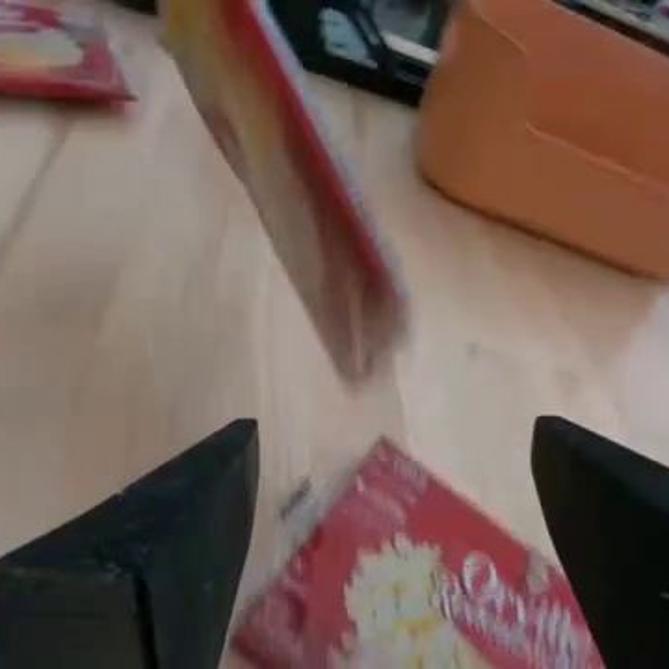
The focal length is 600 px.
[request] How far does the hand need to go straight ahead to be even with the red bag at (21, 47)? Give it in cm.
[reply] Approx. 28.5 centimeters.
[request] Would you say the end effector should go up or down, in its camera view, to point directly at the red bag at (21, 47)?
[reply] It has to go up to point at the red bag at (21, 47).
[request] lateral offset of the red bag at (21, 47) from the gripper fingers? Give it in cm.
[reply] Approximately 19.3 centimeters left.
